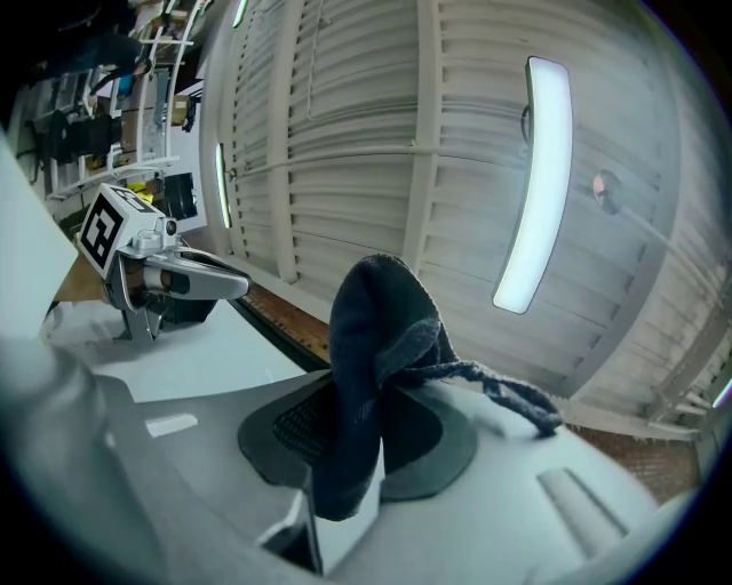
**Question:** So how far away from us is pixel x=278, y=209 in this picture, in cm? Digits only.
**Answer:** 164.1

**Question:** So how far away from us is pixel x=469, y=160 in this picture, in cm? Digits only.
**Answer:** 77.0

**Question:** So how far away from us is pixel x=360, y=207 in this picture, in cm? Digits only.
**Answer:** 131.2

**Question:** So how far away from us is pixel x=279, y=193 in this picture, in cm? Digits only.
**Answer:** 157.8

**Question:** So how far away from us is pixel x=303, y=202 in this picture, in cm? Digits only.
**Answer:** 160.8

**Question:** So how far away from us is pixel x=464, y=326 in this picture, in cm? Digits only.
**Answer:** 119.3

